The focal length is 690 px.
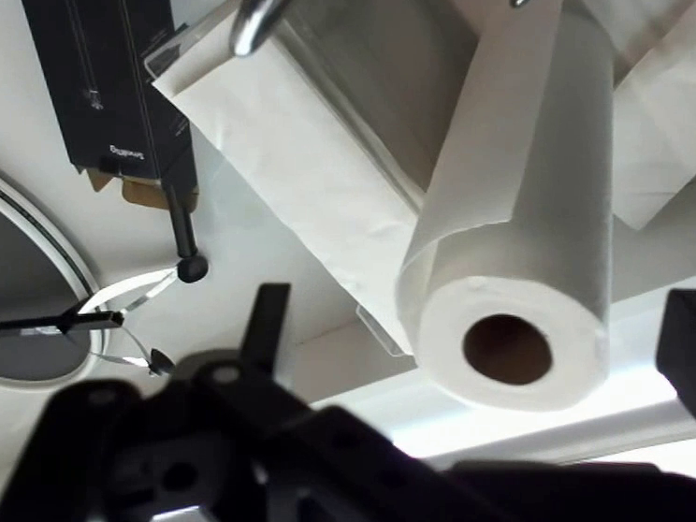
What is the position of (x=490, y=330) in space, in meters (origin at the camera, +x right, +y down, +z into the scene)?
(0.066, 0.032, 0.319)

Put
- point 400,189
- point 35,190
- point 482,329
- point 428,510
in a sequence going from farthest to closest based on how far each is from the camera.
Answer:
1. point 35,190
2. point 400,189
3. point 482,329
4. point 428,510

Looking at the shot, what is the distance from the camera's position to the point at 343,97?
1.181ft

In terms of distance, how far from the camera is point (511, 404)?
326mm

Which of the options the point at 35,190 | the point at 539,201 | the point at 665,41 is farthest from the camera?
the point at 35,190

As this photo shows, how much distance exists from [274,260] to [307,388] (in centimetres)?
14.0

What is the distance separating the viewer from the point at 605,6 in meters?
0.46

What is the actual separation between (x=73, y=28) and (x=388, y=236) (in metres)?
0.30

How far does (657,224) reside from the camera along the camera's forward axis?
528 millimetres

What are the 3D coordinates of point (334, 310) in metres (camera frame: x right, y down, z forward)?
(-0.015, 0.054, 0.759)

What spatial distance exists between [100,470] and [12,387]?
103.1 centimetres

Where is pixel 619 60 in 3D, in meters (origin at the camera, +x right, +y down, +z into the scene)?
(0.190, -0.140, 0.476)

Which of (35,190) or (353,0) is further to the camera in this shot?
(35,190)

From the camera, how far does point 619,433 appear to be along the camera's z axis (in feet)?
1.84

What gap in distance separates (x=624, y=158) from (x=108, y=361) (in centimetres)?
72.3

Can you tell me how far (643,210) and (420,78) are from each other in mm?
211

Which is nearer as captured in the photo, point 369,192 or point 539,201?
point 539,201

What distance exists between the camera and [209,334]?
2.782ft

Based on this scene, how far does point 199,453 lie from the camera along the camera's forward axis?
114mm

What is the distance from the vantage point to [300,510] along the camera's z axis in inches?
3.83

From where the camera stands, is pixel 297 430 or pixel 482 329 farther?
pixel 482 329

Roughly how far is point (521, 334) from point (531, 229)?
0.06 m

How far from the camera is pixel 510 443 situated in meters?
0.62
